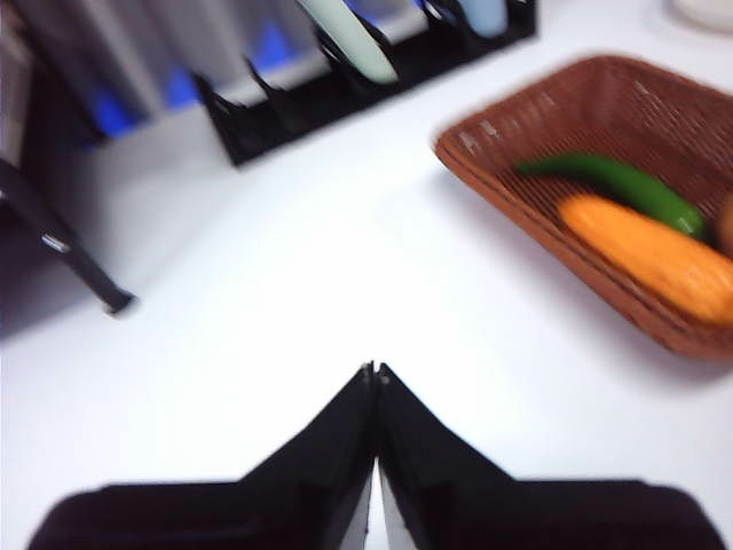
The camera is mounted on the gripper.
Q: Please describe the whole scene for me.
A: I'm looking down at a white surface, with the black fingers of my gripper at the bottom of the view. On the right is a reddish-brown basket holding a long green item, a bumpy orange item and part of something else at the edge. At the top is a black rack with pale rounded objects on it, and a dark object stands at the left.
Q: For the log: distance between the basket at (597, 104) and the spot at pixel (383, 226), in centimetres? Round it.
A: 22 centimetres
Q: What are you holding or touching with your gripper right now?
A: Nothing, as far as I can see
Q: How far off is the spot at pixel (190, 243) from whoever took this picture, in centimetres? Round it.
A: 52 centimetres
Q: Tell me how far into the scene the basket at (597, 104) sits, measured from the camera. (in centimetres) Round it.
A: 47 centimetres
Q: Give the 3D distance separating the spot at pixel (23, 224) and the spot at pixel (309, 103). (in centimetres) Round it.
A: 33 centimetres
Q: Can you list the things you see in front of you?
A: Basket, green pepper-like item, orange vegetable-like item, black rack
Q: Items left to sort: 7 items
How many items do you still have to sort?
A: I have 7 items left to sort.
